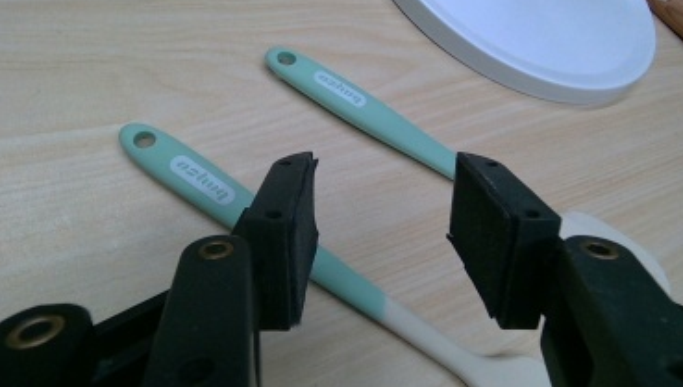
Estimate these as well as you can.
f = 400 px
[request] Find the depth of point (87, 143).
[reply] 140 millimeters.
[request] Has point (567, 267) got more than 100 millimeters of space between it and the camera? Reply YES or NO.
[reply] NO.
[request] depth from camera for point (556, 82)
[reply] 206 millimeters.
